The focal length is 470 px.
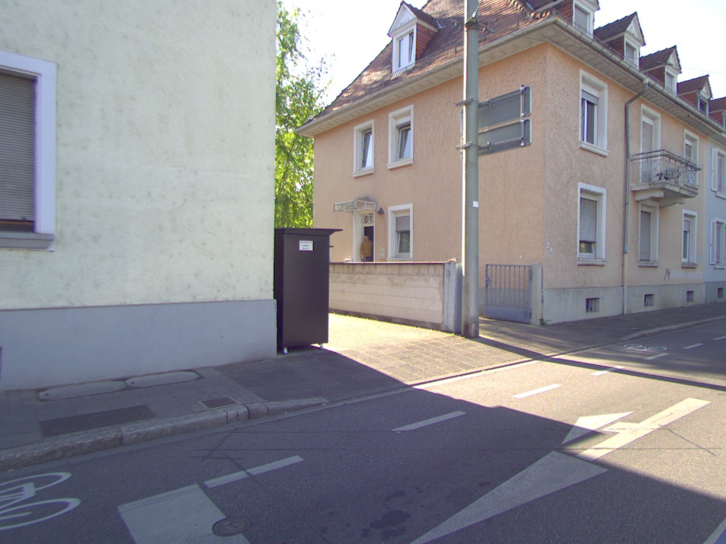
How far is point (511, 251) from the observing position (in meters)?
12.7

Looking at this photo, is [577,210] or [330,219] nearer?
[577,210]

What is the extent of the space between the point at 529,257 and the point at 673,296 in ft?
29.0

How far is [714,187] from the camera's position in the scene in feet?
65.3

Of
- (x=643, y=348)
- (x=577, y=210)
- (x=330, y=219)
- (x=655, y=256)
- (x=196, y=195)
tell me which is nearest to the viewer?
(x=196, y=195)

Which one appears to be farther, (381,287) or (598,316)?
(598,316)

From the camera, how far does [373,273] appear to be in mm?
12106

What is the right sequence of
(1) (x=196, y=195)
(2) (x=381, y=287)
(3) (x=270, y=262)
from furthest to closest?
1. (2) (x=381, y=287)
2. (3) (x=270, y=262)
3. (1) (x=196, y=195)

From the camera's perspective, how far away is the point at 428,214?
599 inches

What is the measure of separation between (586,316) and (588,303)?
39 cm

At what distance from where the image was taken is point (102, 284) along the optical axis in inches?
235

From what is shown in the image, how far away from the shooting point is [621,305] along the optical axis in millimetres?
14338

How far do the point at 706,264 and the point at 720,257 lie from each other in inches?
95.1

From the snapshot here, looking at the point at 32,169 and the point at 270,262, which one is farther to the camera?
the point at 270,262

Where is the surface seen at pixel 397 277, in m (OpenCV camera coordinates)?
(0.84, 0.13, 11.33)

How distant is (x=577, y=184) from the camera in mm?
12757

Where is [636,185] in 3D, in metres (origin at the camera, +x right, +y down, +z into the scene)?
(9.06, -2.75, 14.88)

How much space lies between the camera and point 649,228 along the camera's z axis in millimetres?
16153

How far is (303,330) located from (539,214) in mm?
7490

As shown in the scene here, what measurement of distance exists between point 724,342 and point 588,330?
2696 mm

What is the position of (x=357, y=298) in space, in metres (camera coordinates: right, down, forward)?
(-0.13, 0.69, 12.65)

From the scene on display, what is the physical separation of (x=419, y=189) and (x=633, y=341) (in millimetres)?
8148

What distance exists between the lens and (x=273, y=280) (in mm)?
7310
